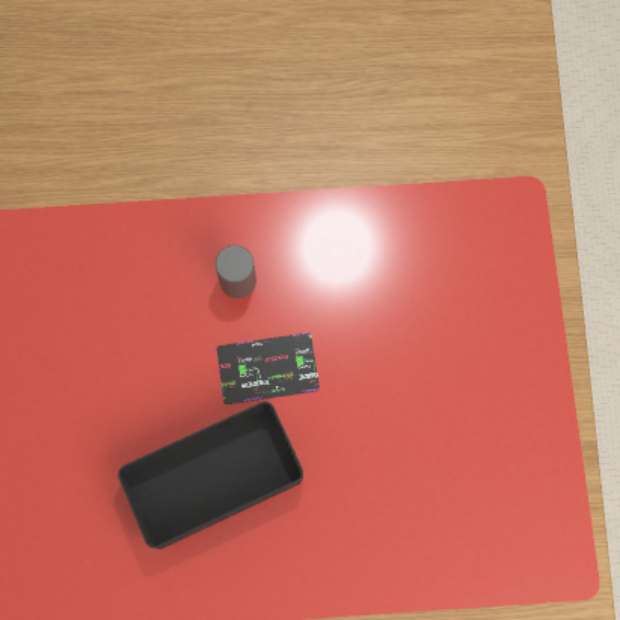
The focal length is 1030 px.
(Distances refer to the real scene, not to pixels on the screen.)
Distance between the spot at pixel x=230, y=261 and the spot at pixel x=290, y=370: 11.3 cm
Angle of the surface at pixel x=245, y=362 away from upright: 90 deg
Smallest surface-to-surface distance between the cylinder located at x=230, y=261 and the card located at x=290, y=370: 4.1 cm
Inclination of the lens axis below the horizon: 76 deg
